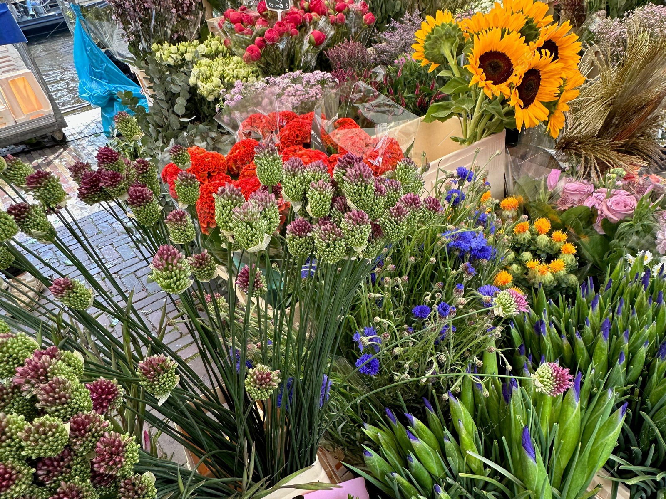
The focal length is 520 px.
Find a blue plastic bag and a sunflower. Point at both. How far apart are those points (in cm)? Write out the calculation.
Blue plastic bag: at (100, 76), depth ≈ 276.3 cm
Sunflower: at (536, 91), depth ≈ 112.7 cm
Gap in the image plane ≈ 177.6 cm
Depth gap = 276.3 - 112.7 = 163.6 cm
Distance = √(gap in the image plane² + depth gap²) = √(177.6² + 163.6²) = 241.5 cm
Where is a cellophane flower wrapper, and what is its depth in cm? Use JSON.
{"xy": [364, 126], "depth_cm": 135.8}
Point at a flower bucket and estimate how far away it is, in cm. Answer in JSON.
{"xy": [458, 154], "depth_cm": 128.2}
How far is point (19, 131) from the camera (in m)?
2.849
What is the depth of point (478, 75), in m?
1.121
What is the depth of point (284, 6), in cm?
151.8
